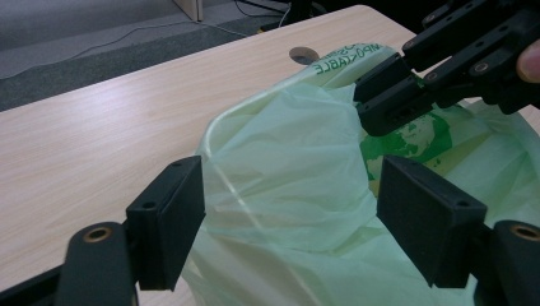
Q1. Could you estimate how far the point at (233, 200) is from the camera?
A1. Estimated at 123 millimeters.

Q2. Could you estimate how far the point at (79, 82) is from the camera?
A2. Estimated at 1228 millimeters.

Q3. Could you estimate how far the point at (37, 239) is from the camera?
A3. Estimated at 236 millimeters.

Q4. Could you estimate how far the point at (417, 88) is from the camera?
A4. Estimated at 154 millimeters.

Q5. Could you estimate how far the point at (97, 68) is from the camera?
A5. Estimated at 1296 millimeters.

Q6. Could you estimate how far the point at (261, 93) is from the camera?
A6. Estimated at 161 millimeters.

